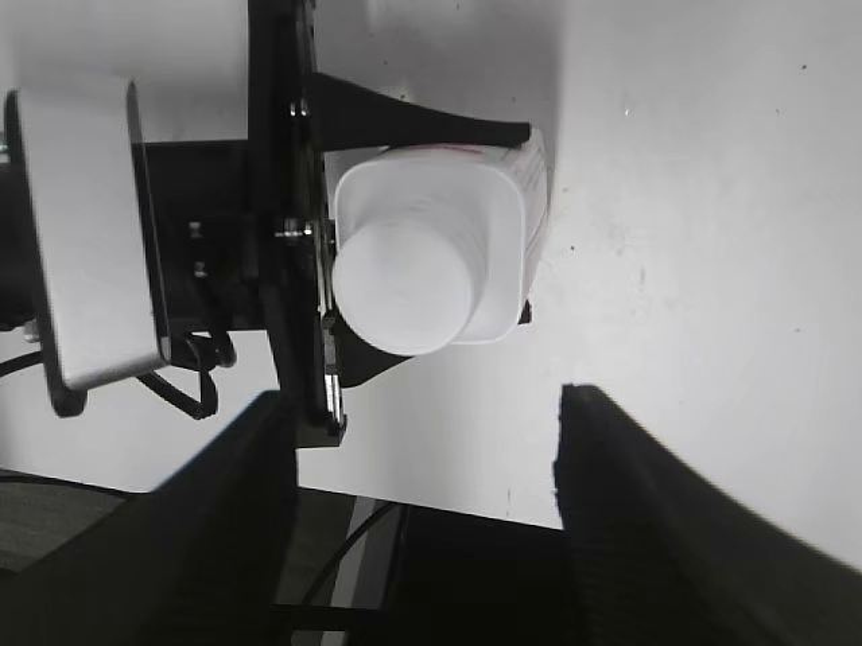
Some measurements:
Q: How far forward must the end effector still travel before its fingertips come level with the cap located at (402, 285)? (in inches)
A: 2.1 in
